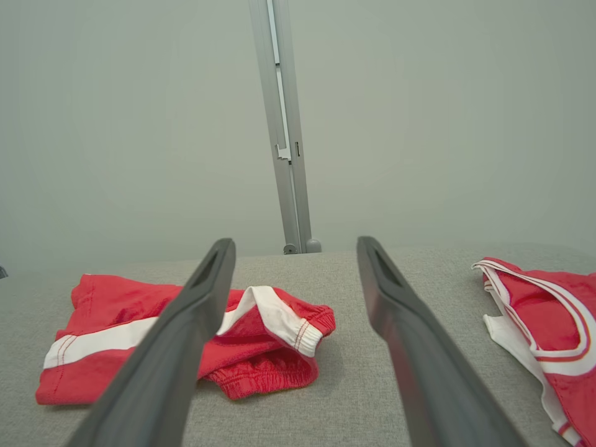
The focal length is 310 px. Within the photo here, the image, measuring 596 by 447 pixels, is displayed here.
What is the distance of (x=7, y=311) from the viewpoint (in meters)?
0.408

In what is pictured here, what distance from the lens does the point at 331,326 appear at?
0.826ft

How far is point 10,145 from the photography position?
0.728m

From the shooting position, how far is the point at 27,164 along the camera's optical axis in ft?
2.439

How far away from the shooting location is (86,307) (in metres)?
0.375

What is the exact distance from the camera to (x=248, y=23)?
1.987ft

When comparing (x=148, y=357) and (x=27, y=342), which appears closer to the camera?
(x=148, y=357)

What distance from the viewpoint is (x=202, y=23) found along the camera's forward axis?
1.996ft

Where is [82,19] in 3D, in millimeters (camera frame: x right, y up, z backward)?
(-460, 437, -616)

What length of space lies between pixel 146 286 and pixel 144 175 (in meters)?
0.453

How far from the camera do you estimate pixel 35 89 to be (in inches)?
26.56

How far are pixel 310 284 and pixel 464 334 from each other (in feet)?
0.573

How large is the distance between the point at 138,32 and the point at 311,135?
424mm

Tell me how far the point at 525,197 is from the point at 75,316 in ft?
2.804

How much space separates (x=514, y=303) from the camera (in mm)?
308

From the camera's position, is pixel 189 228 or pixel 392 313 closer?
pixel 392 313

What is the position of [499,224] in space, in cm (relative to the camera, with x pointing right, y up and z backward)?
(45.6, -0.3, -70.9)

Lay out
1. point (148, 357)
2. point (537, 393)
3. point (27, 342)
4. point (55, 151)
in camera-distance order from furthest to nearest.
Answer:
point (55, 151) → point (27, 342) → point (537, 393) → point (148, 357)

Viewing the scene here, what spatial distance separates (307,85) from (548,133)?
50.0cm

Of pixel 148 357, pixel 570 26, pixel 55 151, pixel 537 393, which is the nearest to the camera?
pixel 148 357

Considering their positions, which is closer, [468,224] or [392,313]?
[392,313]

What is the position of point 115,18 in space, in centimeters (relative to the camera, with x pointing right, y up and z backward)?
(-38.2, 43.0, -61.2)

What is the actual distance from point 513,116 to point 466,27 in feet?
0.649
